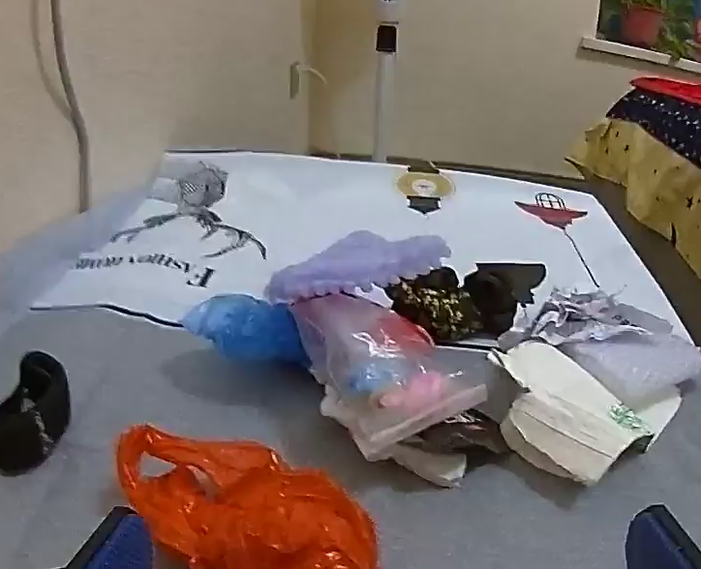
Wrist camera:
**Question:** Report the point-to-point distance between the point at (94, 396) and the point at (247, 71). Give it in centimetres. Answer in JSON.
**Answer:** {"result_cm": 78.4}

**Question:** How much distance separates the camera from the point at (334, 314), in centimetres? Answer in JSON.
**Answer:** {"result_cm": 27.9}

**Question:** What depth does the camera see the point at (578, 54) at, in centimetres? Answer in JSON.
**Answer:** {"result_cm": 151.7}

**Question:** What distance separates the point at (247, 71) from the camera, in centimetres? Answer in JSON.
**Answer:** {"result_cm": 96.7}

**Question:** Pick the nearer of the point at (392, 15) and the point at (16, 122). Answer in JSON.
**Answer:** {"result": "point at (16, 122)"}

**Question:** Checking: how far is the point at (471, 169) from my camera right now, in centimetres? Answer in JSON.
**Answer:** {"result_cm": 167.8}

**Question:** Give me the range from the camera to the point at (94, 396). Give it in centimetres. Answer in JSON.
**Answer:** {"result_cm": 30.8}

